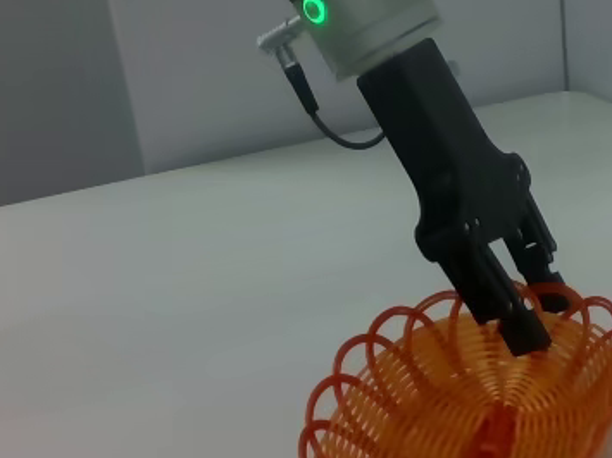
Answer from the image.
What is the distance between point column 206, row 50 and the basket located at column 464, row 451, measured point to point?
52.1 cm.

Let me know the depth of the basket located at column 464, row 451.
44.8 cm.

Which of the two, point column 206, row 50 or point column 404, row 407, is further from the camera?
Point column 206, row 50.

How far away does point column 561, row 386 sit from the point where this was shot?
47.6 cm.

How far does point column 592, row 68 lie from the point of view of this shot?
92.2 cm.

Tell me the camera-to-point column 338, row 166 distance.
84.4 cm.

